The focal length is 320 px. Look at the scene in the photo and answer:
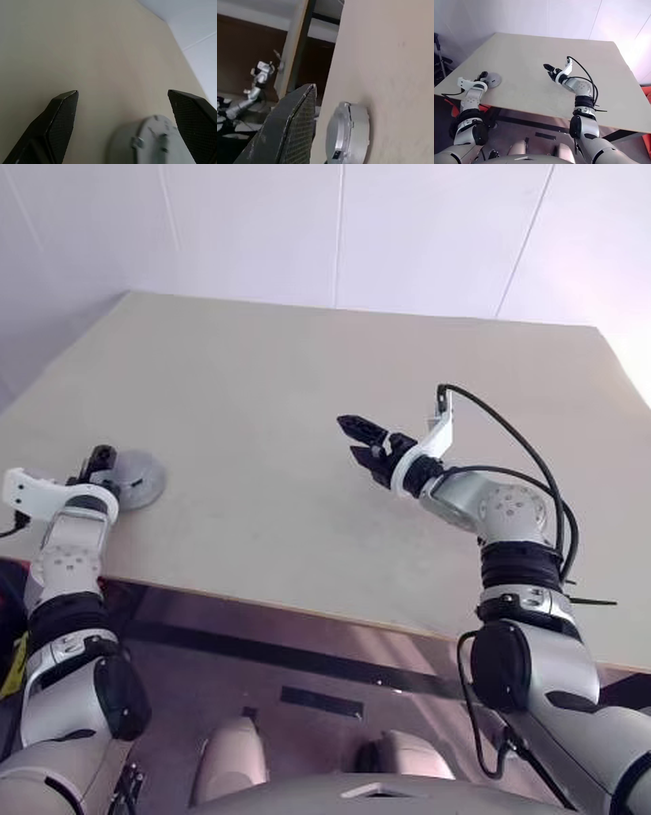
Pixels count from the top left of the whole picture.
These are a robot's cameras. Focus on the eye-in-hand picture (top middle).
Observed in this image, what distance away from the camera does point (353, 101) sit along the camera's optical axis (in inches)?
18.80

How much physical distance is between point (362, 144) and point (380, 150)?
52 millimetres

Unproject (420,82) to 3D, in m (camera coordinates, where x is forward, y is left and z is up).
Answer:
(0.292, -0.088, -0.001)

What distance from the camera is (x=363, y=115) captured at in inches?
16.00

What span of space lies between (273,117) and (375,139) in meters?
0.298

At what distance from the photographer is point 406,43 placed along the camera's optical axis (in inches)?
13.32

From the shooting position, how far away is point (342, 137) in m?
0.400

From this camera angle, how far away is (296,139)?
3.39 inches

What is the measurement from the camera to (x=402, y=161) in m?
0.297

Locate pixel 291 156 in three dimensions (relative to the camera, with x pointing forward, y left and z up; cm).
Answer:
(8.1, 0.8, -1.8)

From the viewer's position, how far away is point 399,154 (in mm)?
305

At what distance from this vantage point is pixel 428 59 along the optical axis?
0.937 feet
